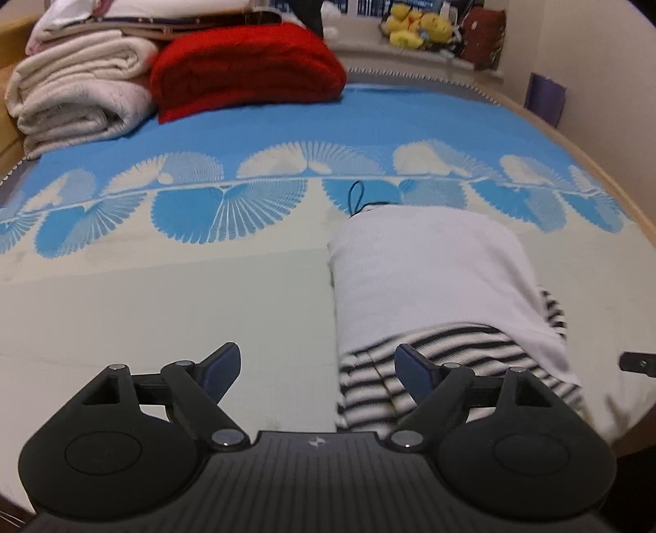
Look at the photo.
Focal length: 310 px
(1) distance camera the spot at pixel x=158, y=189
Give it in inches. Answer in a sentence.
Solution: The spot at pixel x=158, y=189 appears at a camera distance of 20 inches.
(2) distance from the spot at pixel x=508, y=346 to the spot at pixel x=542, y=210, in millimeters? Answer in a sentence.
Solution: Measured point to point, the spot at pixel x=508, y=346 and the spot at pixel x=542, y=210 are 446 millimeters apart.
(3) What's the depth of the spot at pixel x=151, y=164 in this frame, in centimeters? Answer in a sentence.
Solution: The spot at pixel x=151, y=164 is at a depth of 57 centimeters.
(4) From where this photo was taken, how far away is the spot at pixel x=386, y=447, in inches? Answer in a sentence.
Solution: Along the camera's viewing axis, the spot at pixel x=386, y=447 is 2 inches out.
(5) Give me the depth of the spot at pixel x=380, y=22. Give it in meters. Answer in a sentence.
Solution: In this image, the depth of the spot at pixel x=380, y=22 is roughly 1.52 meters.
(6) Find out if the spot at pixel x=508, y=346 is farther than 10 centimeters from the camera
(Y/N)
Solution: Y
